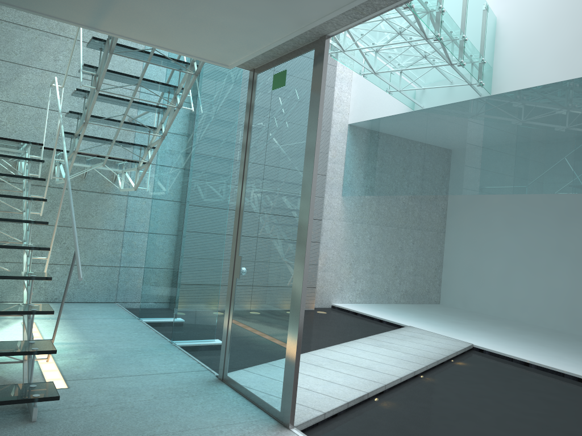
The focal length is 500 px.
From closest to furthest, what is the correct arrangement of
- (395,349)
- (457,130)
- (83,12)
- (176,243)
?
1. (83,12)
2. (176,243)
3. (395,349)
4. (457,130)

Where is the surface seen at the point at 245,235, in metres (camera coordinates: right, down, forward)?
(-0.29, 0.22, 3.19)

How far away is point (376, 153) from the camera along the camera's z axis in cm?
686

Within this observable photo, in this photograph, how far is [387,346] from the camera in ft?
15.6

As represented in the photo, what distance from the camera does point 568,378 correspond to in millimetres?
4404

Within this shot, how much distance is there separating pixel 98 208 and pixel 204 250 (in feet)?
7.85

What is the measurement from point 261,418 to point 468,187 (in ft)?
12.4

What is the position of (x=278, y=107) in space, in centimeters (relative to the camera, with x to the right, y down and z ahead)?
(-8, -56, 302)

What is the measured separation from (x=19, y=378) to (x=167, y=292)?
4.85ft

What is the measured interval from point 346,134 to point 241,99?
13.6ft

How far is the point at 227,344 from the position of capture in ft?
10.6

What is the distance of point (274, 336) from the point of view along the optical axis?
277 cm

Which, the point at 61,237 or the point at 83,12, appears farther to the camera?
the point at 61,237

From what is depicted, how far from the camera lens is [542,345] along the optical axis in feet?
18.3

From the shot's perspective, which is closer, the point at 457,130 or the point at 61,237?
the point at 61,237

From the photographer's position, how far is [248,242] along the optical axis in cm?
314

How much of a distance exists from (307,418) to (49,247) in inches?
75.6

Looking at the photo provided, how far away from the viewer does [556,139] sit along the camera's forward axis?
4749mm

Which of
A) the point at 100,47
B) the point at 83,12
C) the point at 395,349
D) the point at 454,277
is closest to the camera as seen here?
the point at 83,12

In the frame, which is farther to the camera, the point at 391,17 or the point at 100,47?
the point at 391,17

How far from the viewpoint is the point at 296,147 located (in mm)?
2794

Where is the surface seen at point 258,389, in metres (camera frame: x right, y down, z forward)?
(-0.18, 1.06, 2.84)

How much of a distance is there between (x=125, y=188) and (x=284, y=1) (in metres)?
3.48
